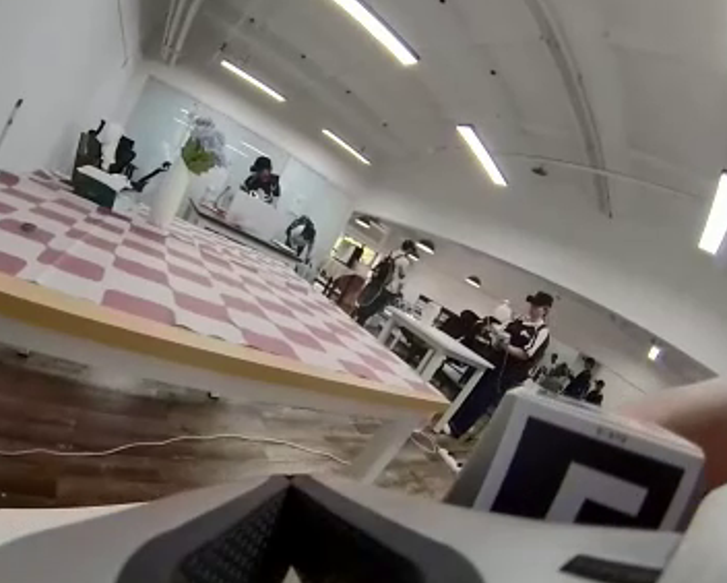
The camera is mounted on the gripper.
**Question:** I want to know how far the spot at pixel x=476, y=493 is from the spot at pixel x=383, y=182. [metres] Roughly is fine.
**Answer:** Straight line: 6.0 m.

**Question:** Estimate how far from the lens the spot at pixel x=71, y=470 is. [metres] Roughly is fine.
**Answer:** Depth: 0.5 m.

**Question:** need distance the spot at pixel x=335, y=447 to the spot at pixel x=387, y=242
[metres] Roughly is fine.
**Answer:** It comes to 4.3 m.

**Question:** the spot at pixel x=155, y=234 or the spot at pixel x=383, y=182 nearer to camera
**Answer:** I'd say the spot at pixel x=155, y=234.

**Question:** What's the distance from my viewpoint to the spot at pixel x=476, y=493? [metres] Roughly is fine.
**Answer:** Its depth is about 0.1 m.

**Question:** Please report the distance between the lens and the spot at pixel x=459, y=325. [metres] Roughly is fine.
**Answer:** 3.9 m, roughly.

